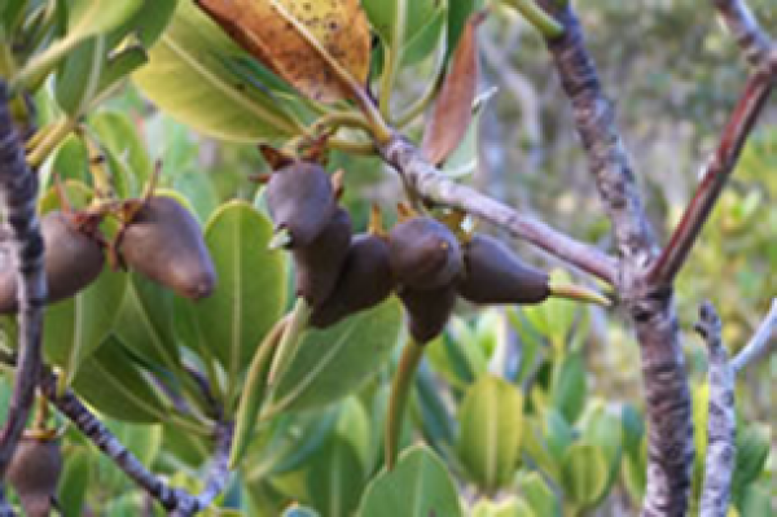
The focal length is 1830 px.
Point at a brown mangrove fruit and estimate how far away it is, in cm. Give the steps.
Location: (168, 248)
Edges: (136, 213), (209, 294)
Apparent span = √((209 − 136)² + (294 − 213)²) = 109 px
True span ≈ 2.8 cm
Depth = focal length × true span / apparent span = 1830 × 2.8 / 109 = 47.0 cm
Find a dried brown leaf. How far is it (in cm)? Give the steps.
Location: (455, 97)
Edges: (435, 163), (479, 12)
Apparent span = √((479 − 435)² + (163 − 12)²) = 157 px
True span ≈ 4.6 cm
Depth = focal length × true span / apparent span = 1830 × 4.6 / 157 = 53.6 cm
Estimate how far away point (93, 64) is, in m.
0.47
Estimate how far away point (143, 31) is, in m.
0.48
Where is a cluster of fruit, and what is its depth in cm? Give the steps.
Location: (387, 258)
Edges: (273, 222), (543, 299)
Apparent span = √((543 − 273)² + (299 − 222)²) = 281 px
True span ≈ 7.5 cm
Depth = focal length × true span / apparent span = 1830 × 7.5 / 281 = 48.8 cm
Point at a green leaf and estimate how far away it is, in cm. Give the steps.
Location: (240, 289)
Edges: (232, 401), (245, 204)
Apparent span = √((245 − 232)² + (401 − 204)²) = 197 px
True span ≈ 6.7 cm
Depth = focal length × true span / apparent span = 1830 × 6.7 / 197 = 62.2 cm
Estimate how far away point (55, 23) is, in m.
0.48
